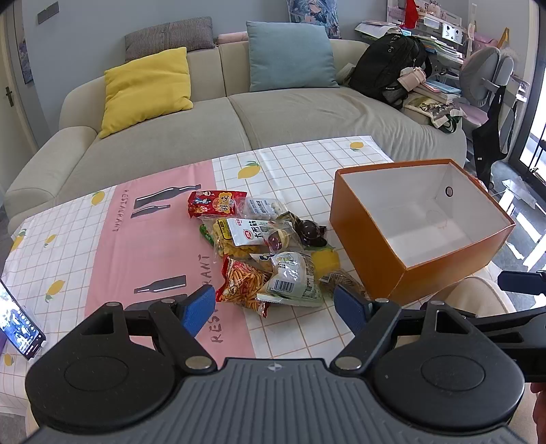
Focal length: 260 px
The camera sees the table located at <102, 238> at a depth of forty-six centimetres.
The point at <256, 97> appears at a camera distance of ninety-nine centimetres.
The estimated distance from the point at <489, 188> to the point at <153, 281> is one hundred seventy-two centimetres.
